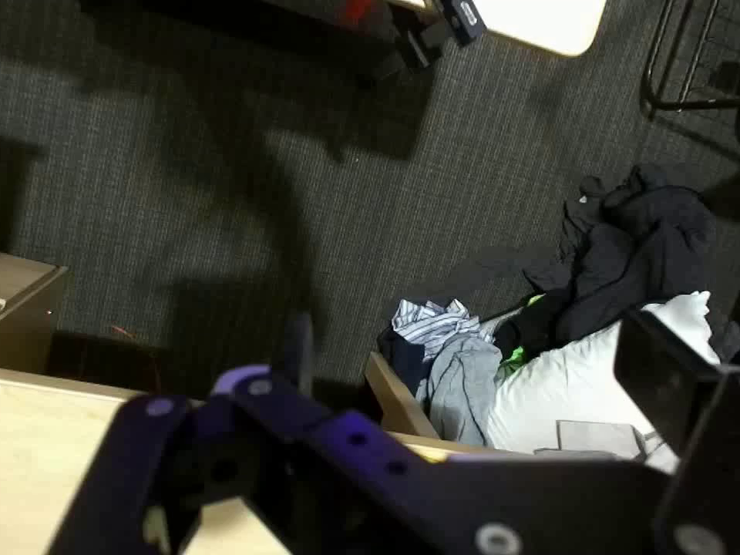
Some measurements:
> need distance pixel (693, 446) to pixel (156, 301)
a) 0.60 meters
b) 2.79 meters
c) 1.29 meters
c
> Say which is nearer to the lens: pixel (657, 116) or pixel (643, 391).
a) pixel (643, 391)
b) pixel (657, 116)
a
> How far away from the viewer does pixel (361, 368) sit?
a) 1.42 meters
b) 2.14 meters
a
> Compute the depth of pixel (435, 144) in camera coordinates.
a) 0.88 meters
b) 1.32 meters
b
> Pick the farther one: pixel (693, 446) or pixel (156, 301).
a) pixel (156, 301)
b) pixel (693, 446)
a
